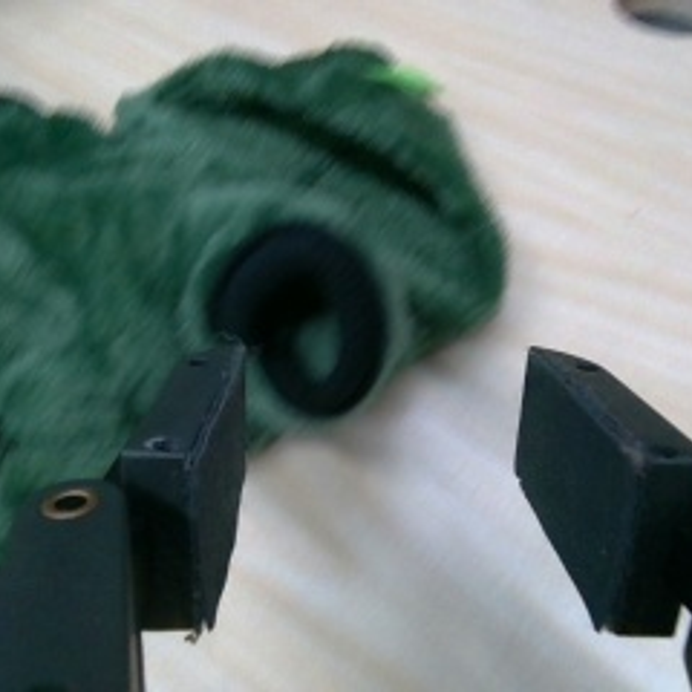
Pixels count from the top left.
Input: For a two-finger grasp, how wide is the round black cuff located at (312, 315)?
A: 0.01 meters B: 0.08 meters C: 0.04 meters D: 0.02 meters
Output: C
